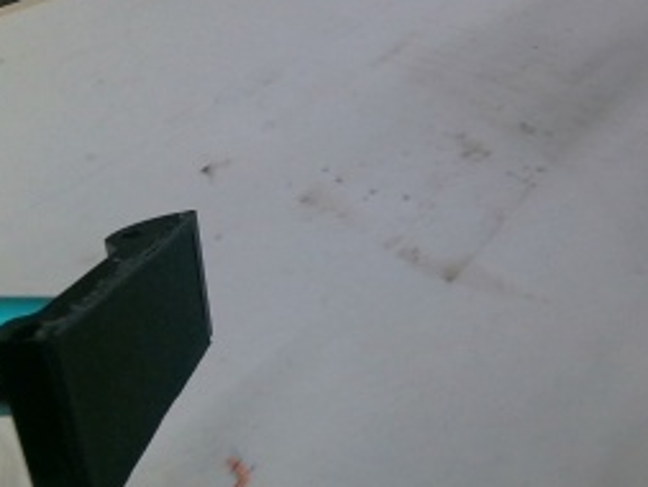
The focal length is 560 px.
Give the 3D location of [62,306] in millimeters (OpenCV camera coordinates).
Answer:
(-30, 7, 71)

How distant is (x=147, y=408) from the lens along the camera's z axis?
8.0 centimetres

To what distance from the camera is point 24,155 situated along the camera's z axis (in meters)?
0.274

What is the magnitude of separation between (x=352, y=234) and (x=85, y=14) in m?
0.280

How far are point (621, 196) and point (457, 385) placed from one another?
0.112 metres

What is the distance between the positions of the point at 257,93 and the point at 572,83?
164 millimetres

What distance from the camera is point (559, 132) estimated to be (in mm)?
244

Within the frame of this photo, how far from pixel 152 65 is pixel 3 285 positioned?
0.160 m

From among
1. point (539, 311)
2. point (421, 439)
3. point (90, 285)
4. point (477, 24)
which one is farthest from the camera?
point (477, 24)

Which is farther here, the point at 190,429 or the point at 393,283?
the point at 393,283

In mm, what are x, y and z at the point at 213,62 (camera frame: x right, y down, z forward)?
(-60, -101, 321)

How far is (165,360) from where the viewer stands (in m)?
0.084

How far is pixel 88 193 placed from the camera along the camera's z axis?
9.79 inches

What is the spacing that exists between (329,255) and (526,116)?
0.125m

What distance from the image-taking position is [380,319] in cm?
18.4

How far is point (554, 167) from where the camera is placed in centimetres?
22.7

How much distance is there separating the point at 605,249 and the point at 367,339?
0.094m

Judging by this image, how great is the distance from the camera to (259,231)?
0.220 meters

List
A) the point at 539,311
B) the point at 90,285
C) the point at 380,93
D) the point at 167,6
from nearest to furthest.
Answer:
1. the point at 90,285
2. the point at 539,311
3. the point at 380,93
4. the point at 167,6

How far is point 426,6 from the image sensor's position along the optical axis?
1.156ft

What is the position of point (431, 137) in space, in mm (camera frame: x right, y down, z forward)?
(50, -49, 252)

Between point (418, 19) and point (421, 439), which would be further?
point (418, 19)

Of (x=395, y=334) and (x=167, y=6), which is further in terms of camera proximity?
(x=167, y=6)
